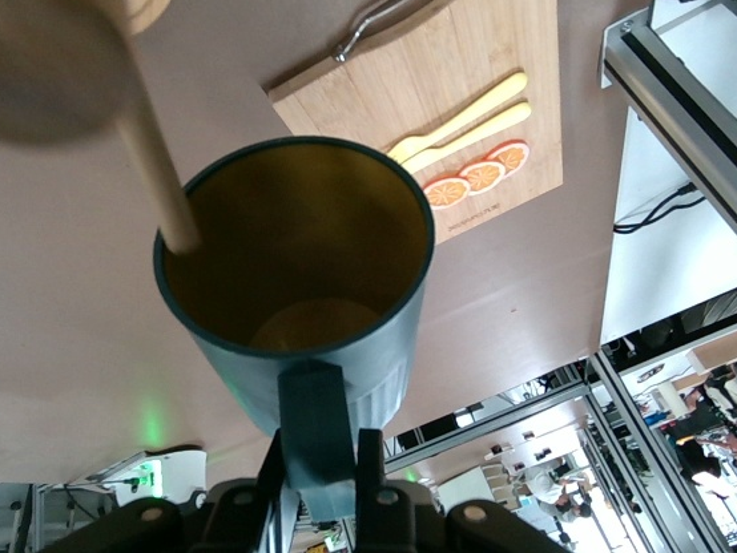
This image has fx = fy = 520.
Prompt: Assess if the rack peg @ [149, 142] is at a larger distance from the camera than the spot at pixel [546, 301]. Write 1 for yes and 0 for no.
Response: 0

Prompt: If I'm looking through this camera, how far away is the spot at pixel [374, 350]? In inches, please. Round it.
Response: 5 in.

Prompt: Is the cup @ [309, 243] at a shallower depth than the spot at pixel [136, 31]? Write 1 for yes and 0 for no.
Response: 1

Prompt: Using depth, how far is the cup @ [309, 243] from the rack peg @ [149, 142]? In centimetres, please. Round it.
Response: 8 cm.

